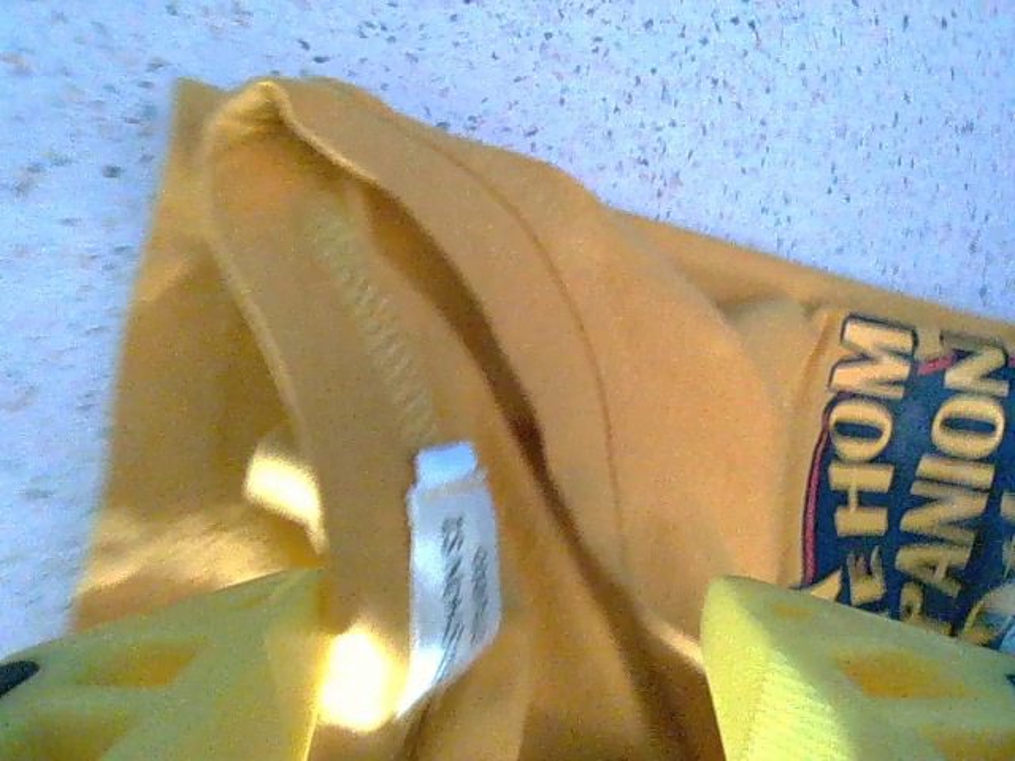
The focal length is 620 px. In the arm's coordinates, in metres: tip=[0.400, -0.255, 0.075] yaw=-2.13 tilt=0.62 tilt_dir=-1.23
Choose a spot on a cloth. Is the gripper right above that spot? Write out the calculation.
Cloth: at (689, 408)
Where the gripper would land: (481, 577)
Offset right in the picture ≈ 0.062 m
Offset up in the picture ≈ 0.028 m
Picture right, in the arm's axes = (cos(yaw), sin(yaw)) = (cos(-2.13), sin(-2.13)) = (-0.531, -0.848)
Picture up, in the arm's axes = (-sin(yaw), cos(yaw)) = (0.848, -0.531)
Move = offset right · picture right + offset up · picture up = 0.062 · (-0.531, -0.848) + 0.028 · (0.848, -0.531) = (-0.009, -0.067) m
New position = tip + move = (0.400, -0.255) + (-0.009, -0.067) = (0.391, -0.322) m
Length of the move = √((-0.009)² + (-0.067)²) = 0.068 m
Lined up (within 0.02 m)? 0.068 ≥ 0.02, so no
